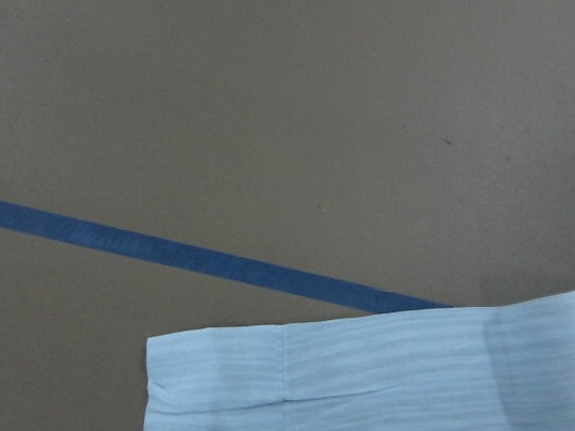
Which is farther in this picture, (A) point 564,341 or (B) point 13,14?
(B) point 13,14

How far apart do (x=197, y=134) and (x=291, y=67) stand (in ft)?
0.18

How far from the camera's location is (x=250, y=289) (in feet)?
0.62

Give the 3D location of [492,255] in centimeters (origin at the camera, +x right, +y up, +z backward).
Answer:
(8.6, -1.7, -21.0)

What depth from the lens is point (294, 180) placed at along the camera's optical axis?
20.7 cm

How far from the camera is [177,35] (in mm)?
224

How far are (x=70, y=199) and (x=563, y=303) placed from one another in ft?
0.62

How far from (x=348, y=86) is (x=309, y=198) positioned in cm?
6.0

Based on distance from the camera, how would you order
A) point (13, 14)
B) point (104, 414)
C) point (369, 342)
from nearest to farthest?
point (104, 414) → point (369, 342) → point (13, 14)

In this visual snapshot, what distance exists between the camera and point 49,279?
0.18m

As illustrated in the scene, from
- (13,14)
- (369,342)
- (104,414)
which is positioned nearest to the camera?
(104,414)

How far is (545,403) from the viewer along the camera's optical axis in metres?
0.18

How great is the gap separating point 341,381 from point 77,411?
91 millimetres

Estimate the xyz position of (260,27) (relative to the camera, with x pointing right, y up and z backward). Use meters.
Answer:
(-0.013, 0.088, -0.233)

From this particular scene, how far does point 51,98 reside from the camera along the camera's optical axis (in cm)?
20.2

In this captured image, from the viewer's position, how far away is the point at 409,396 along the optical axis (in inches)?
7.10

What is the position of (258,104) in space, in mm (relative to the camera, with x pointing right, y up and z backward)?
(-13, 48, -218)

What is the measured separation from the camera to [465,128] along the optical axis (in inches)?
9.11

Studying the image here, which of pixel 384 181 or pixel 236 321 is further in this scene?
pixel 384 181

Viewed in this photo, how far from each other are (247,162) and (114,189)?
54 millimetres

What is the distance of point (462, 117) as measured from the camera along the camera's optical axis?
0.23 meters

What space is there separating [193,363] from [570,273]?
16.0 centimetres

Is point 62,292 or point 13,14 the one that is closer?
point 62,292
